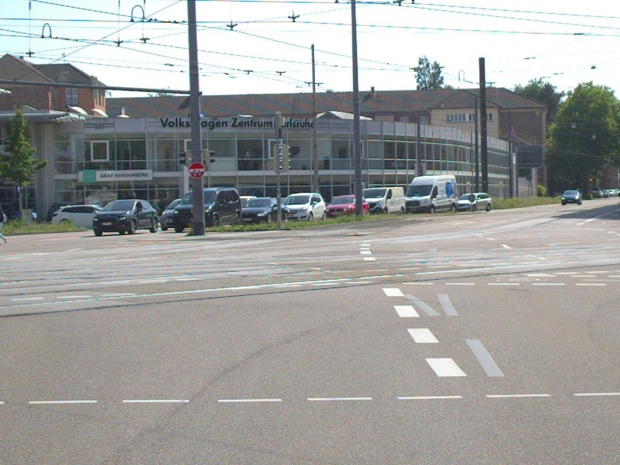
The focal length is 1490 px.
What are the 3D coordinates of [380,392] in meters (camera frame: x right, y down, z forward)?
(0.57, 1.28, 11.98)

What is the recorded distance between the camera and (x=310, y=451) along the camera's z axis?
9210 millimetres

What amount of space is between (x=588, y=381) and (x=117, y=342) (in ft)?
17.7

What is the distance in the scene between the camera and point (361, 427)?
10.3 meters

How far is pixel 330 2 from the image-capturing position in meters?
30.4

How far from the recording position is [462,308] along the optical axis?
19895 millimetres

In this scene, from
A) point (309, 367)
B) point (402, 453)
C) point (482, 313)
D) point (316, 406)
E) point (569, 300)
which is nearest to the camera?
point (402, 453)

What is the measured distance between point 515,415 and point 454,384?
76.6 inches

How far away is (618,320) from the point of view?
723 inches

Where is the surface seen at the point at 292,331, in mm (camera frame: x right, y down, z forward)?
(-203, 1127, 17028)

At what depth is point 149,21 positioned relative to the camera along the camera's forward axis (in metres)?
32.4

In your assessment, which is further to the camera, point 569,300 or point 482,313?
point 569,300

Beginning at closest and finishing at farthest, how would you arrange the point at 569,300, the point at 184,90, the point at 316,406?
the point at 316,406, the point at 569,300, the point at 184,90

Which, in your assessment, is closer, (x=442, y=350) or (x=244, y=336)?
(x=442, y=350)

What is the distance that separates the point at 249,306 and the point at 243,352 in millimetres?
5199

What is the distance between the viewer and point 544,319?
60.8ft

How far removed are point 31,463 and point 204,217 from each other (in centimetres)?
5390

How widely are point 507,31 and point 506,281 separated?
1305 centimetres

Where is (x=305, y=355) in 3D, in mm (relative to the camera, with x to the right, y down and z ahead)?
(-47, 1206, 14770)

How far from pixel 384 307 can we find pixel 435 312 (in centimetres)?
102

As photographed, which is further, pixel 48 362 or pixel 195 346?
pixel 195 346

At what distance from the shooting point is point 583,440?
9.58 m

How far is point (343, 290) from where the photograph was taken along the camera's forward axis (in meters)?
22.7
